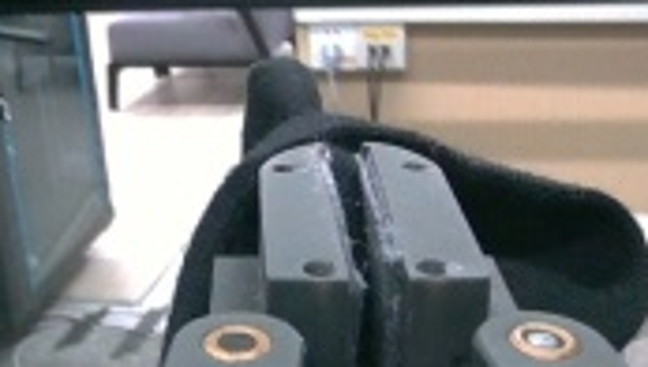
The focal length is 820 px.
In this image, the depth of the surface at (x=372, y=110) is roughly 146 cm.
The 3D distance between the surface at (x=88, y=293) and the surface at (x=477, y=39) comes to 111 cm.
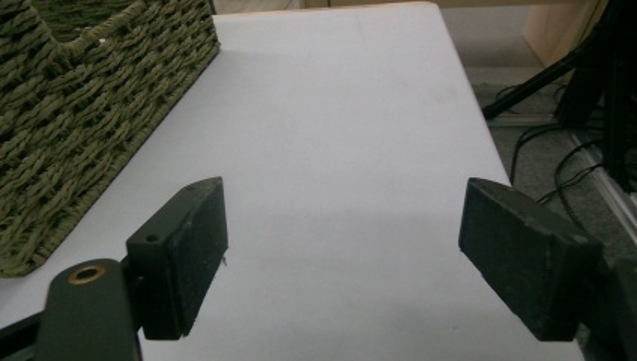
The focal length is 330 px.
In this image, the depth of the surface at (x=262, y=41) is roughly 34 cm.
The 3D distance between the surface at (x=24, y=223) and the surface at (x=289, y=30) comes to 29 cm.
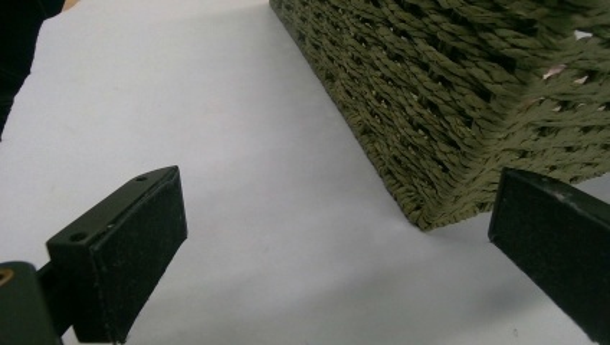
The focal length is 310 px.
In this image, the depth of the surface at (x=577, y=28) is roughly 7 cm.
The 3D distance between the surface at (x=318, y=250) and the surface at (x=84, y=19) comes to 28 cm.
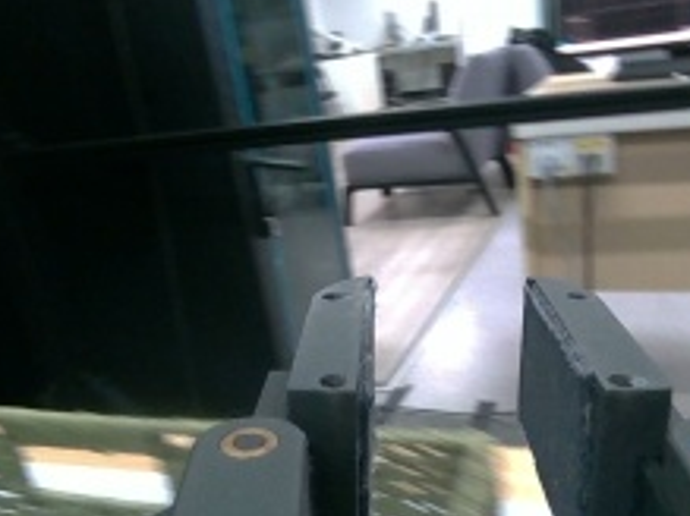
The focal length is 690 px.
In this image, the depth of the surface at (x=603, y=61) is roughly 167 cm.
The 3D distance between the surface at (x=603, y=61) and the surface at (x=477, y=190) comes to 175 cm.
